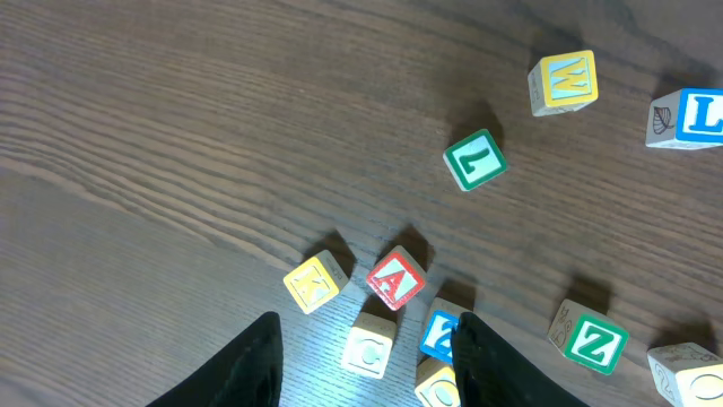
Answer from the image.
Query: Which side of the frame, left or right, would you cut away to lose the block at (x=563, y=77) while keeping the yellow-faced cube at (x=318, y=280)?
Result: Right
Query: If the wrist camera were aimed at the block at (x=563, y=77), which way should it pan to aim at the yellow-faced cube at (x=318, y=280), left or right?
Result: Left
Query: Taking the top-left corner as the origin, which would have the maximum y pixel coordinate, the yellow-faced cube at (x=318, y=280) or the wooden cube at (x=367, y=351)?
Result: The wooden cube
